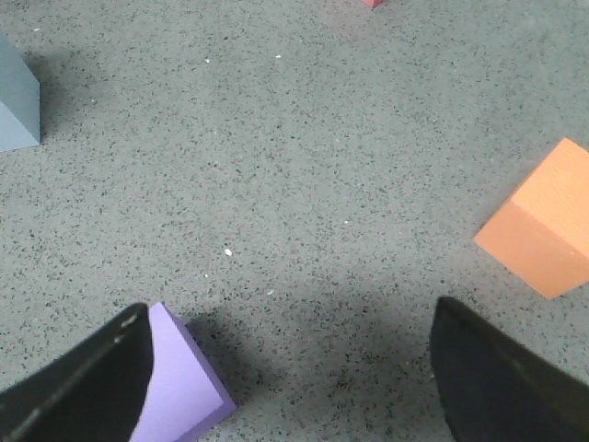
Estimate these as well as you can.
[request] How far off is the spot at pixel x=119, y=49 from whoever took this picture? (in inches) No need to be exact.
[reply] 15 inches from the camera.
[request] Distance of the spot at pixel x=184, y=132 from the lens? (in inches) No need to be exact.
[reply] About 14 inches from the camera.
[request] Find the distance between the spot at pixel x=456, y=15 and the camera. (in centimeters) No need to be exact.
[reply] It's 40 centimeters away.
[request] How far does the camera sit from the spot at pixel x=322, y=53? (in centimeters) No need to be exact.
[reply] I'd estimate 38 centimeters.
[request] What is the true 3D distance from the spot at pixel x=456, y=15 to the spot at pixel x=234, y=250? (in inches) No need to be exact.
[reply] Around 11 inches.
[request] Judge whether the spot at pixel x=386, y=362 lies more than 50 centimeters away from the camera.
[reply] No.
